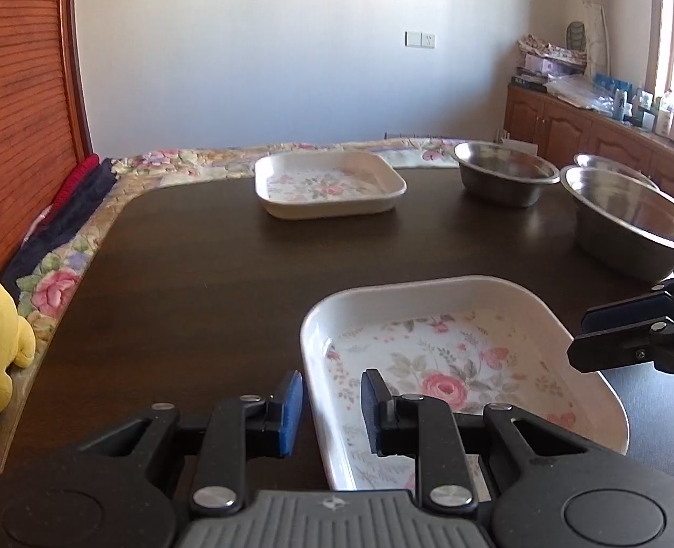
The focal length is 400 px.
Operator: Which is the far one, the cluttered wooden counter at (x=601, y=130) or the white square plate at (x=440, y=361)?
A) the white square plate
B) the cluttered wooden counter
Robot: B)
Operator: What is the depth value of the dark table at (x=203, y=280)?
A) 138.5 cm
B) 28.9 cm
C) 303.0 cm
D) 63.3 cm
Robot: B)
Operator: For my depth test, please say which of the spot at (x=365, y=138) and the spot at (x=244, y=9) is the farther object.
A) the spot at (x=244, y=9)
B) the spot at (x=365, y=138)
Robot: B)
